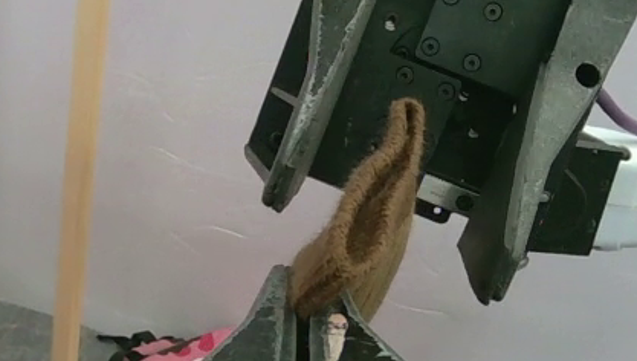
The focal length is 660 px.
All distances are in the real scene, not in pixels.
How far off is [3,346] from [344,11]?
28.98 inches

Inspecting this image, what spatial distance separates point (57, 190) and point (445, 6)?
734 millimetres

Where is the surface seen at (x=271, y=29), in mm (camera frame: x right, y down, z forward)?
(-53, -166, 736)

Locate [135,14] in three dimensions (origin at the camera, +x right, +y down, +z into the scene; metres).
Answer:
(-0.212, -0.191, 0.764)

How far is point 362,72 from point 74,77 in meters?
0.389

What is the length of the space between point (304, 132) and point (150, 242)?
2.328 feet

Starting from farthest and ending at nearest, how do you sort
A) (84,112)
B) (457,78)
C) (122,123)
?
(122,123)
(84,112)
(457,78)

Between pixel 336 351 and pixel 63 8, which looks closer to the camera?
pixel 336 351

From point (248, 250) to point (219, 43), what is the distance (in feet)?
0.814

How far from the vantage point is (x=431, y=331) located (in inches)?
30.85

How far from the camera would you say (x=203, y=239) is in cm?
81.9

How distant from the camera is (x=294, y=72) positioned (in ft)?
0.736

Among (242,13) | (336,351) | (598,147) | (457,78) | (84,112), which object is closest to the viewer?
(336,351)

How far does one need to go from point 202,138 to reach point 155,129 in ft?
0.200

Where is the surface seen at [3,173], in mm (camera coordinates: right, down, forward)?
(-411, -9, 857)

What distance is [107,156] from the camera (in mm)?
818

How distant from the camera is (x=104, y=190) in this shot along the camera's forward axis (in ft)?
2.725

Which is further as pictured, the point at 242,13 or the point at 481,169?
the point at 242,13

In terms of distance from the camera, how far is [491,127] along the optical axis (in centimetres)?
23.2

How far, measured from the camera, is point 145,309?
86.3 cm

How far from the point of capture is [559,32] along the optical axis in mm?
203

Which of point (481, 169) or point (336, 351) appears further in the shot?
point (481, 169)

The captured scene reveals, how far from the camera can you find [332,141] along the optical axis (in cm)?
23.0
